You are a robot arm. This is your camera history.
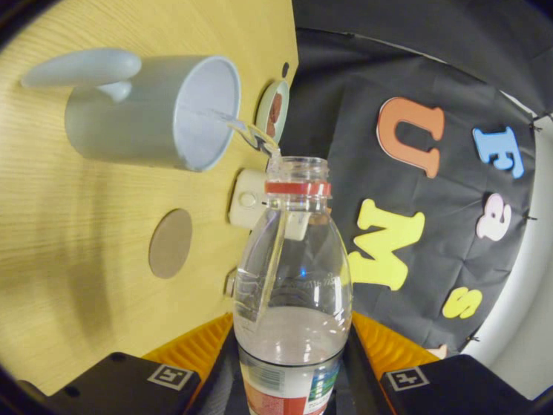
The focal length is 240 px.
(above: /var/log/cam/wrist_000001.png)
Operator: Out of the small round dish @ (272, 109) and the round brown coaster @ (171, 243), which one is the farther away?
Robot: The small round dish.
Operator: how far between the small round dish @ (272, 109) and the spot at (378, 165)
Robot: 47.4 cm.
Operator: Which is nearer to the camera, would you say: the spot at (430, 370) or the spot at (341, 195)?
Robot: The spot at (430, 370).
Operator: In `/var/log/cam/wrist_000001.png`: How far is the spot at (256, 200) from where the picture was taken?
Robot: 48.2 cm.
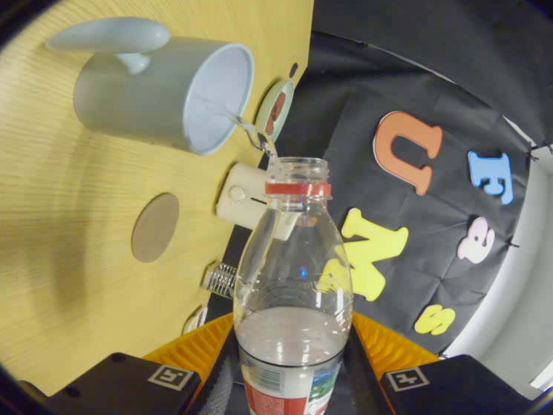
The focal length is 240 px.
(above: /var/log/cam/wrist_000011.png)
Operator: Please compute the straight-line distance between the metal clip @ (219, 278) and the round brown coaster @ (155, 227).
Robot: 35.1 cm.
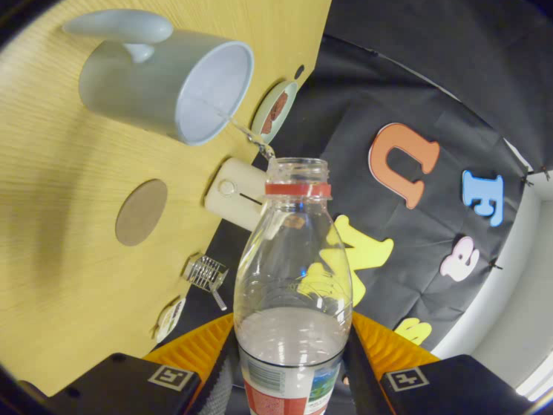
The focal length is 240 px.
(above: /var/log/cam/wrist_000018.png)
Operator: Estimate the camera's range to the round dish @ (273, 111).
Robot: 57.1 cm.
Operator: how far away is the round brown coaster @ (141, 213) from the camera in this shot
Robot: 30.8 cm.
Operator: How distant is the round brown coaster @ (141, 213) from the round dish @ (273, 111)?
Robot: 42.8 cm.
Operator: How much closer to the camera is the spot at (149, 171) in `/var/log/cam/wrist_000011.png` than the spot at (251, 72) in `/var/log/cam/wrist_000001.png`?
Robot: 17.5 cm.
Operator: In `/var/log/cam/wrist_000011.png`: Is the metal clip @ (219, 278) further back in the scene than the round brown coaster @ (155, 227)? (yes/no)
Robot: Yes.
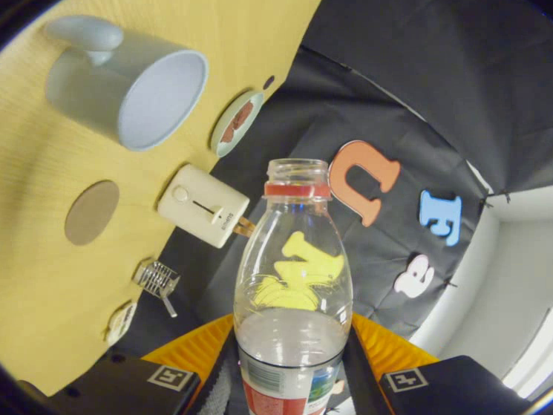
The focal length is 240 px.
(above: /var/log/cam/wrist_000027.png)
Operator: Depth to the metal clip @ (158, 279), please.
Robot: 56.5 cm.
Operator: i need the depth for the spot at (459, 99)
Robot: 68.0 cm.
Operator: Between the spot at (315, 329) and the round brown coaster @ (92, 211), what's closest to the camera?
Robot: The spot at (315, 329).
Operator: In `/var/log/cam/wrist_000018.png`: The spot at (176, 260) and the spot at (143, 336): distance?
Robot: 25.6 cm.
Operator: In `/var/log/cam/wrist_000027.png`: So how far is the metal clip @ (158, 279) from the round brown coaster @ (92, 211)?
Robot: 37.2 cm.
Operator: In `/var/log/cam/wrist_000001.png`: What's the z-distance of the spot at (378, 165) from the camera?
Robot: 81.2 cm.
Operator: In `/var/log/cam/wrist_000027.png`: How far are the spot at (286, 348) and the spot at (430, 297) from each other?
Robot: 138.6 cm.
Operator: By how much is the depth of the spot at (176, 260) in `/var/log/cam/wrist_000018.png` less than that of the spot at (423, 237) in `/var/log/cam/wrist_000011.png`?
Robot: 36.8 cm.
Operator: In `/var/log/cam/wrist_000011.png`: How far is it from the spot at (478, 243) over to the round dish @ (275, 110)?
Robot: 113.6 cm.
